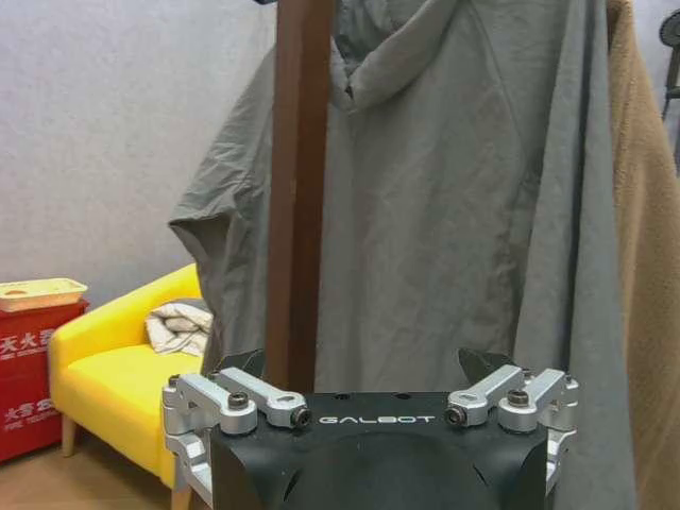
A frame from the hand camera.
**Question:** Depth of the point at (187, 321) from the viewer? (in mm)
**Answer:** 1658

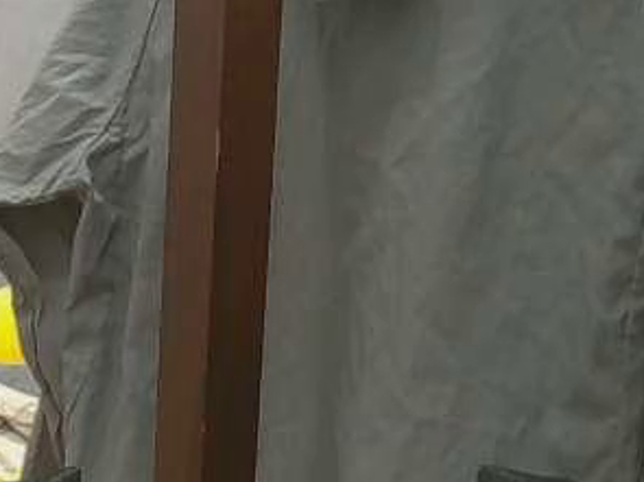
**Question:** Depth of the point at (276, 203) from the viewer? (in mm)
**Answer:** 477

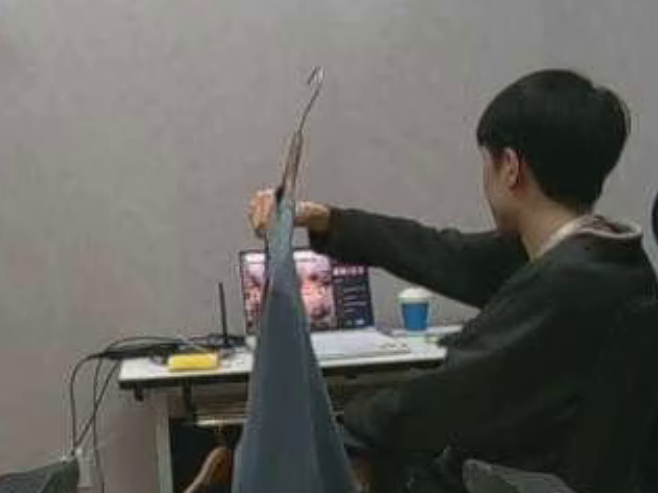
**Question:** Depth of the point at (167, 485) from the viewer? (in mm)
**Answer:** 2023

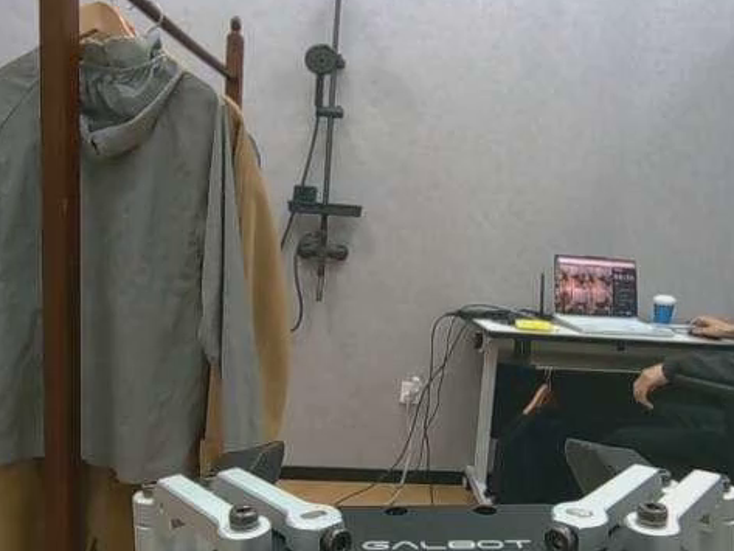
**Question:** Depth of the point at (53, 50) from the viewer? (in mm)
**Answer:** 883

